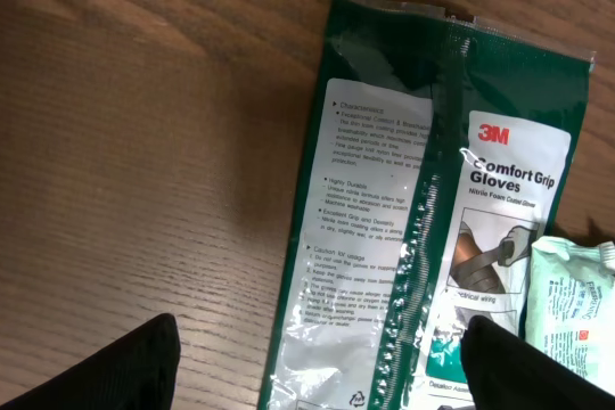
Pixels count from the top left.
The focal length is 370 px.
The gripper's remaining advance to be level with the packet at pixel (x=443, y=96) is 111 mm.
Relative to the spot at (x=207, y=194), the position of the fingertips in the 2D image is lower.
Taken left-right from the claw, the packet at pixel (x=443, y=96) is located 61 mm to the right.
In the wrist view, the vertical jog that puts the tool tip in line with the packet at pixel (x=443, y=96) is 42 mm up.
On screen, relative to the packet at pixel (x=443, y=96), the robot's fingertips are lower.
